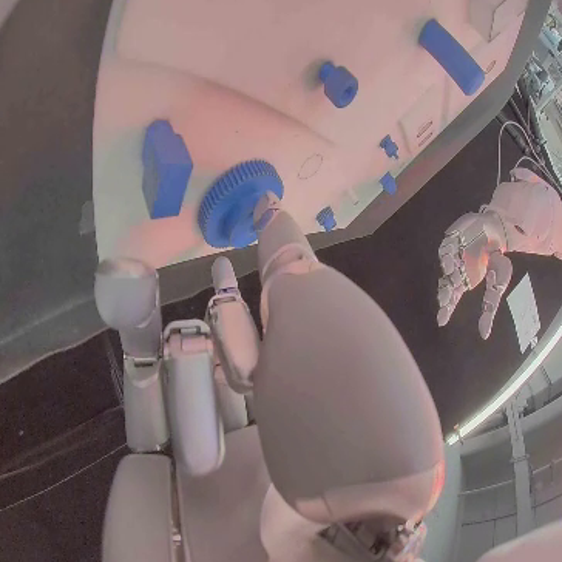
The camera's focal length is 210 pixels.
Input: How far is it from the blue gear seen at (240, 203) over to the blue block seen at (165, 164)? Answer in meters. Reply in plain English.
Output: The distance separating the blue gear seen at (240, 203) and the blue block seen at (165, 164) is roughly 0.064 m.
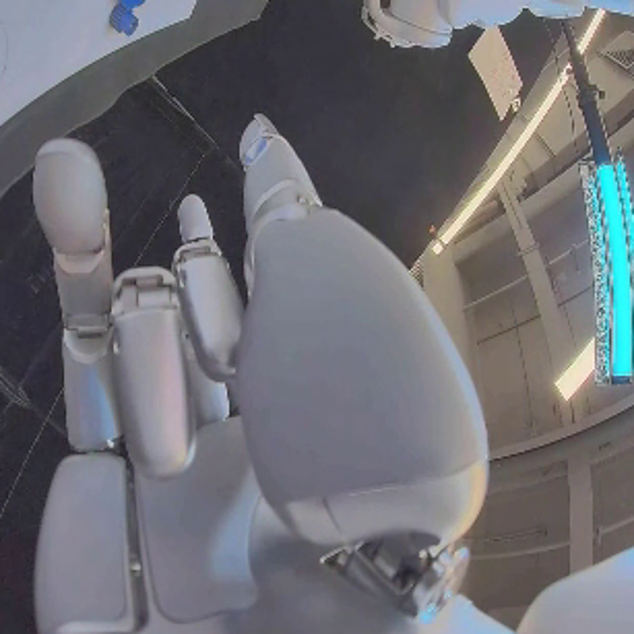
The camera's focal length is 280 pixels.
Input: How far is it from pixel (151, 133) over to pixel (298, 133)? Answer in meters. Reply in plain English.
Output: The distance separating pixel (151, 133) and pixel (298, 133) is roughly 0.516 m.
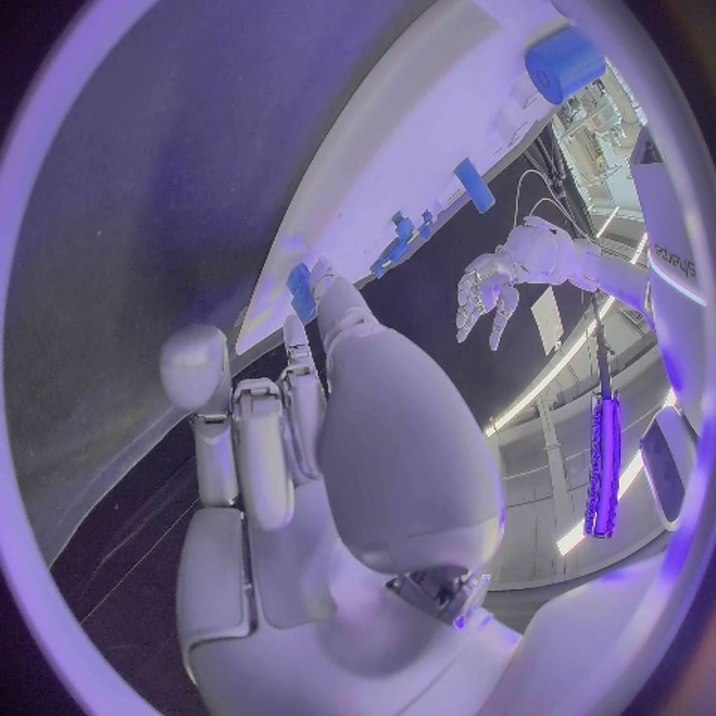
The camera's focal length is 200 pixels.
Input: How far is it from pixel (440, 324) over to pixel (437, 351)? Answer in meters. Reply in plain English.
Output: The distance separating pixel (440, 324) and pixel (437, 351) is roughly 0.125 m.
